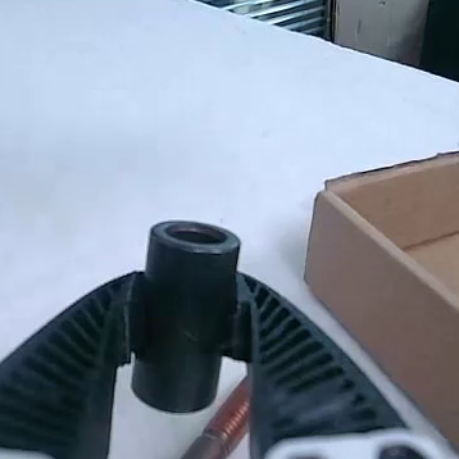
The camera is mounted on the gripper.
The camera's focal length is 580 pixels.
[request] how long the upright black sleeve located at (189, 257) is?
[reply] 41 millimeters
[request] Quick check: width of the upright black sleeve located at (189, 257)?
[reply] 22 millimeters
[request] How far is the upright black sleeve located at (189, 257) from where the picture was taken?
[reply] 113 millimeters
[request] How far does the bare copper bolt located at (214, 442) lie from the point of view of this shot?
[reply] 146 millimeters
